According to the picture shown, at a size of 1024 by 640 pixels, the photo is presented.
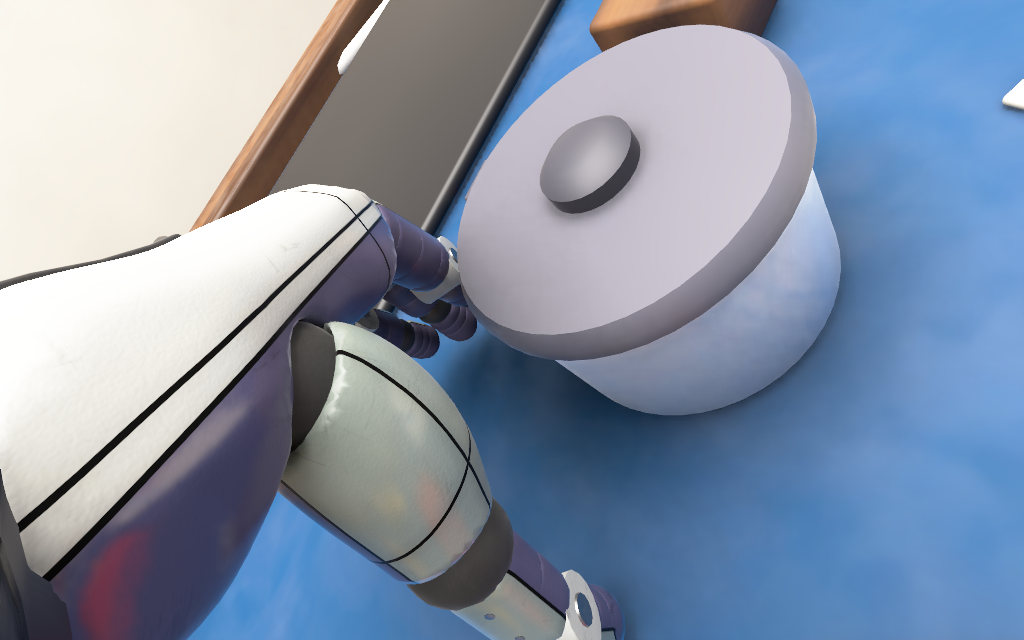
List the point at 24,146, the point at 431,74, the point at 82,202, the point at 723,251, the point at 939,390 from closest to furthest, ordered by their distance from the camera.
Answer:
the point at 723,251 < the point at 939,390 < the point at 431,74 < the point at 24,146 < the point at 82,202

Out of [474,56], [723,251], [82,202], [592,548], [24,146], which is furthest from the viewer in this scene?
[82,202]

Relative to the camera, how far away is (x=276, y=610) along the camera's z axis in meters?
0.233

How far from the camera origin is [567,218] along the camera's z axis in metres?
0.135

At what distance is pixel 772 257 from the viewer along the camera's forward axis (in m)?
0.115

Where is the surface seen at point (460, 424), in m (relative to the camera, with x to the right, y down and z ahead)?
(-0.009, 0.018, 0.094)

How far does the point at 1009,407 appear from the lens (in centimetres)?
11.6

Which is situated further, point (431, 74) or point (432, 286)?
point (431, 74)

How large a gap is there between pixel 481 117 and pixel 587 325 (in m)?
0.217

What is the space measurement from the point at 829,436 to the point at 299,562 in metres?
0.217

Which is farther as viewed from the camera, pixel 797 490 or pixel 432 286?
pixel 432 286

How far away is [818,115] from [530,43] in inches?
7.16

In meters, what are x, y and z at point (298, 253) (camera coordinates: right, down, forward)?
(-0.036, -0.011, 0.089)

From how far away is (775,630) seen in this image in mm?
124

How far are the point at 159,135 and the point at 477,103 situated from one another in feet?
3.007

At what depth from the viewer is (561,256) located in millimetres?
130

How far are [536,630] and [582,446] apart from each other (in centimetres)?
7.4

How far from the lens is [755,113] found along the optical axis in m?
0.113

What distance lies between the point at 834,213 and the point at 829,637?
0.113m

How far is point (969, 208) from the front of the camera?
138mm

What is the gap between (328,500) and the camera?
0.266ft

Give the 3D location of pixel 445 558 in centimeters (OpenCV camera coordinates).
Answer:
(-1.1, 4.1, 9.2)

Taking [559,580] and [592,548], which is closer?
[559,580]
